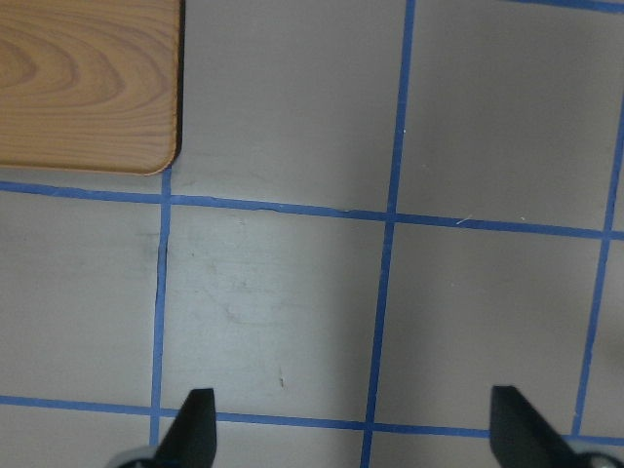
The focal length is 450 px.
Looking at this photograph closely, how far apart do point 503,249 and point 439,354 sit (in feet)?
0.45

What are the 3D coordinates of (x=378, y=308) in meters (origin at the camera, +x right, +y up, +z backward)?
(0.072, -0.081, -0.504)

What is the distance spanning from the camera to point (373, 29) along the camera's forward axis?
0.47 m

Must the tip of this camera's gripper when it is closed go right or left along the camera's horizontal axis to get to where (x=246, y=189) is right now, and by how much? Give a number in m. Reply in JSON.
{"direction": "left", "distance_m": 0.086}

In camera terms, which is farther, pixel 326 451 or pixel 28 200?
pixel 326 451

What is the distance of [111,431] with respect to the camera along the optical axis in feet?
1.67

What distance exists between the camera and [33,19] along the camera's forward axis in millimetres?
460

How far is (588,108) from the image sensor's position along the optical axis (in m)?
0.49

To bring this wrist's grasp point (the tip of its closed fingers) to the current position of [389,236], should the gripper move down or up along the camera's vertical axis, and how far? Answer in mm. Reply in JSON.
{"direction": "up", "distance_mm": 57}

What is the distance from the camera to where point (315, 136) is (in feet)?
1.58

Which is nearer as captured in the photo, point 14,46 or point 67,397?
point 14,46

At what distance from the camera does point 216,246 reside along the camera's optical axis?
0.49 m

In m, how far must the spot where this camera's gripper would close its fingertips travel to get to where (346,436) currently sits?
0.40

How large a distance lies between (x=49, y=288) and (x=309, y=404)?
31.3 cm

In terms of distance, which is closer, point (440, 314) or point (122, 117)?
point (122, 117)

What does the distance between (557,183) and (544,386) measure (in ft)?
0.76

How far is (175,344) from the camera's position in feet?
1.64

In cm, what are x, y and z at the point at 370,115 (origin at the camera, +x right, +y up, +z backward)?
(6.0, 12.8, -48.2)

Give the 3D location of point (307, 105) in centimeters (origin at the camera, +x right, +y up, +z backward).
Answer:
(-0.7, 13.8, -47.9)

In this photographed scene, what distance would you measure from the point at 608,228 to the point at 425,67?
271 mm

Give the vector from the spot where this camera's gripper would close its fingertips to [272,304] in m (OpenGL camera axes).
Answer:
(-0.059, -0.019, -0.339)

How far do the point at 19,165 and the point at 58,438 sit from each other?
0.31 meters

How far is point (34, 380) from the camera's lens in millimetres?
501

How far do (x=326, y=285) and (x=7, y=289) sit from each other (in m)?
0.35

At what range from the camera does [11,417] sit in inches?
19.84
